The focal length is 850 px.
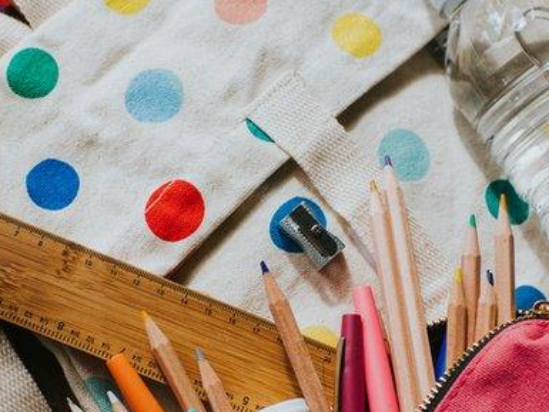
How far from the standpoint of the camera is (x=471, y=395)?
40cm

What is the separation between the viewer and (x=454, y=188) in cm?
51

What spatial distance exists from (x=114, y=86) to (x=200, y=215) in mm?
90

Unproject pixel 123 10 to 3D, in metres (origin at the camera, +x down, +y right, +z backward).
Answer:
(-0.11, -0.09, -0.50)

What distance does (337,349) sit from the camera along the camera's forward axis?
1.53ft

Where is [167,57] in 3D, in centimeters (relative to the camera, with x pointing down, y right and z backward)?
(-9, -6, -49)

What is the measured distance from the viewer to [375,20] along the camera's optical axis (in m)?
0.52

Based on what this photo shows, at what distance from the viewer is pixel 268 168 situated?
0.49m

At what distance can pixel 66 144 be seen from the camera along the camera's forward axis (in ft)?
1.57

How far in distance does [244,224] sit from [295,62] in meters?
0.10

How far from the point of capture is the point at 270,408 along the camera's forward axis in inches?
17.0

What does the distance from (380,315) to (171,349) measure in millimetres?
120

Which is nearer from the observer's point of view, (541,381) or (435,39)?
(541,381)

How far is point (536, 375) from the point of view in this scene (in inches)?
15.9

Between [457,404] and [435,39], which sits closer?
[457,404]

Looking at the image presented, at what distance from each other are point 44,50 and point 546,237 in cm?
31

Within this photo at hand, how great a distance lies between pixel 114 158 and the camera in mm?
481

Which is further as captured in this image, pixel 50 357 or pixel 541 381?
pixel 50 357

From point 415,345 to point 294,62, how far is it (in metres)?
0.18

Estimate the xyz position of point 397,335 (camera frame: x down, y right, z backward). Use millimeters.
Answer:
(70, 66, -457)

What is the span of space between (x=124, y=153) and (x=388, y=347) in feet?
0.60
